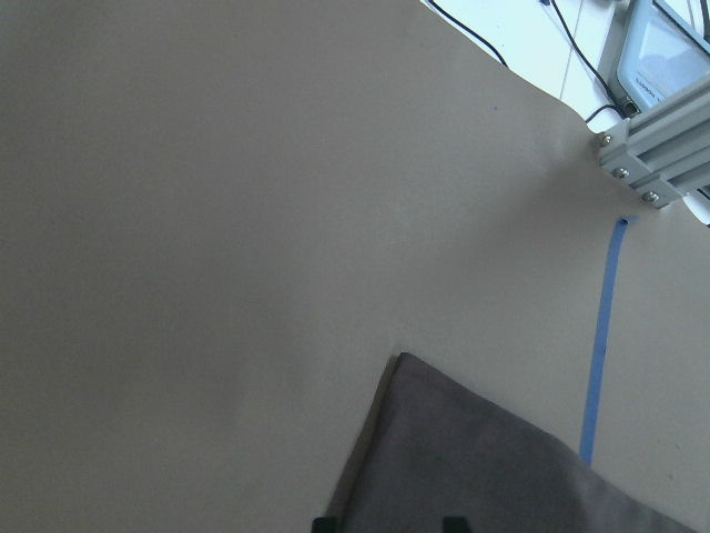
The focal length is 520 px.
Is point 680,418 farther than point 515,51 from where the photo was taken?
No

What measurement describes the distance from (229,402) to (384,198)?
0.135 metres

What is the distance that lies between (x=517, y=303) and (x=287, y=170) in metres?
0.153

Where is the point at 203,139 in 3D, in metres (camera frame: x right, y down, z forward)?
(-0.072, -0.062, 0.244)

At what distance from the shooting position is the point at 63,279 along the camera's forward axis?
201 millimetres

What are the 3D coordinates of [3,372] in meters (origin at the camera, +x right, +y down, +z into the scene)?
(-0.126, 0.037, 0.183)

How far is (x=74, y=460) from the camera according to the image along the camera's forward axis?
0.185 meters

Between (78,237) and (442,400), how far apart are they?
7.15 inches

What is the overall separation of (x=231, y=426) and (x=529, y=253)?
20.6cm

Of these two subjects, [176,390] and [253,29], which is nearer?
[176,390]

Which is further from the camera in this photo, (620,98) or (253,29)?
(620,98)

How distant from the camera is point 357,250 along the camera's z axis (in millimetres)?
265

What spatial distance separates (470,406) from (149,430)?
0.155m

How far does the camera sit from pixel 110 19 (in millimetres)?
241

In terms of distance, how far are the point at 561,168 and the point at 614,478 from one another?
0.199 meters

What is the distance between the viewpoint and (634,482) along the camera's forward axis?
0.996 ft

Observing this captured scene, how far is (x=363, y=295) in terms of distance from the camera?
258 mm

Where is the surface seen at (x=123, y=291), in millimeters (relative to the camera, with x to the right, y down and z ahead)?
(-94, 9, 209)

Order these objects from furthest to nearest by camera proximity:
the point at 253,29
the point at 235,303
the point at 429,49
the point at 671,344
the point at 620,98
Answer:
the point at 620,98 > the point at 671,344 > the point at 429,49 > the point at 253,29 > the point at 235,303

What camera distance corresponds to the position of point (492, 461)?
26.2 cm

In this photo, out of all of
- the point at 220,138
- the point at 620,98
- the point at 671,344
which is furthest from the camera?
the point at 620,98

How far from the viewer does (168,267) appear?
22.0 cm

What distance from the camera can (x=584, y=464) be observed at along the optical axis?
0.288 m
